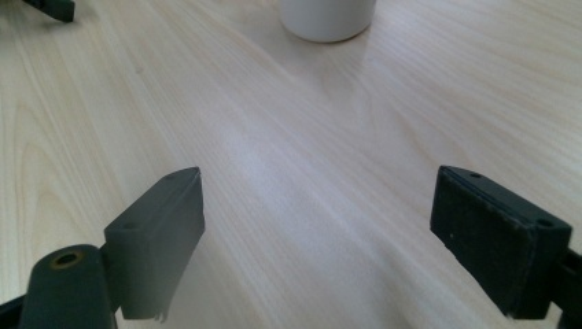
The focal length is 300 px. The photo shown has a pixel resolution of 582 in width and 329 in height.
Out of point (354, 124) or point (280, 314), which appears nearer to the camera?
point (280, 314)

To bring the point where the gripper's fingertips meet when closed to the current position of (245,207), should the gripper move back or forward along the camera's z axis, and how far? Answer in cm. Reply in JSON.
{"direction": "forward", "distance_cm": 4.0}

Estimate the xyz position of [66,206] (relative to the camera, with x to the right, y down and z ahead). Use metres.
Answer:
(-0.122, 0.023, 0.161)

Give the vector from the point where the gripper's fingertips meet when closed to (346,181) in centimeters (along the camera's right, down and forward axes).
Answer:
(2.0, 0.3, 4.3)

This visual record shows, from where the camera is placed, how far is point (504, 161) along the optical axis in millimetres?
153

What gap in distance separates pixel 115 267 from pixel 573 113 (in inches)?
8.82

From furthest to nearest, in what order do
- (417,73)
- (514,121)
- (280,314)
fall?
(417,73)
(514,121)
(280,314)

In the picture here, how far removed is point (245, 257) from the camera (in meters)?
0.14

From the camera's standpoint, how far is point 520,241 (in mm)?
64

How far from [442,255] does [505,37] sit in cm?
16.2

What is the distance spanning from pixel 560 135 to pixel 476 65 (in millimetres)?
62

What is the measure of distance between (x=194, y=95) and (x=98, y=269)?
0.16 metres

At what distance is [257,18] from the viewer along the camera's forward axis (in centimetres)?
23.6

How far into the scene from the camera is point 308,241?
0.14 meters

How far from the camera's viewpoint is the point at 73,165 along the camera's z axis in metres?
0.17

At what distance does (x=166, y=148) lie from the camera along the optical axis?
6.91 inches

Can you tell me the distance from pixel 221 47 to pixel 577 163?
0.23m

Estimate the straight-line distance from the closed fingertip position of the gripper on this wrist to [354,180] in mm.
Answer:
49

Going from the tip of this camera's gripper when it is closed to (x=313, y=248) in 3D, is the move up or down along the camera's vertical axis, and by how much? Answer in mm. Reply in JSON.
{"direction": "down", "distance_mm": 33}

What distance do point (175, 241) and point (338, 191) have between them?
3.68 inches

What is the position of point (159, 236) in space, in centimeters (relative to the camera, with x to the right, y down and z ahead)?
(-3.0, 1.7, 6.8)

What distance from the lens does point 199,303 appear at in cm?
13.1

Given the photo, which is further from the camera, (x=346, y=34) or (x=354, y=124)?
(x=346, y=34)

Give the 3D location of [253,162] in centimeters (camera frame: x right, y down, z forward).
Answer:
(-2.1, -0.1, 16.6)

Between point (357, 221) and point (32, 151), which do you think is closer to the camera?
point (357, 221)

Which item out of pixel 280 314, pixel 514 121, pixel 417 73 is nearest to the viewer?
pixel 280 314

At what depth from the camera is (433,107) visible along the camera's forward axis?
174 millimetres
